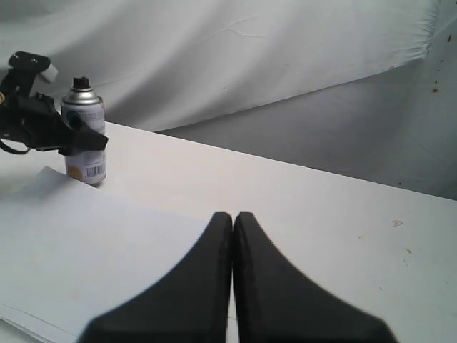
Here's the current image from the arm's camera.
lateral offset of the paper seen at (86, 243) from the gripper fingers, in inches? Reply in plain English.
The lateral move that lines the hand up with the paper seen at (86, 243) is 6.9 inches left.
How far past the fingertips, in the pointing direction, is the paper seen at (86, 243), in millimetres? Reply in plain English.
Looking down the gripper's axis, the fingertips are behind the paper seen at (86, 243) by 275 millimetres.
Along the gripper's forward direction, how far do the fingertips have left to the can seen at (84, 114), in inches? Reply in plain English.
The axial distance from the jaws to the can seen at (84, 114) is 15.3 inches.
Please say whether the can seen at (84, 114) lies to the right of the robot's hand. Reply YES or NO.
NO
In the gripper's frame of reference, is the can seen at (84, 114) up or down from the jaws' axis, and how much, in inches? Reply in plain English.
The gripper's vertical error to the can seen at (84, 114), expressed in its own frame, is 1.8 inches down.
